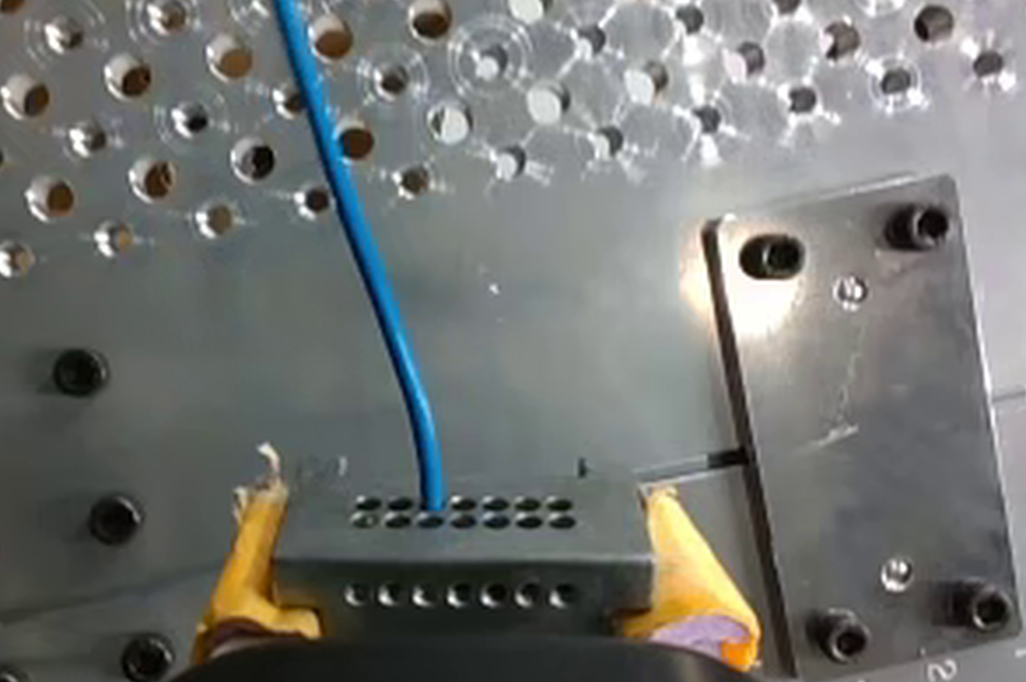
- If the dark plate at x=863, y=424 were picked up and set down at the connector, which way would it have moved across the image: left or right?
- left
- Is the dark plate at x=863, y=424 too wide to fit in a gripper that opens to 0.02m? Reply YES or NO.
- YES
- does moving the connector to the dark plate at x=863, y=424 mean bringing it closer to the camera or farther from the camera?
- farther
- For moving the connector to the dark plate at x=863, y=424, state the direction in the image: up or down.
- up
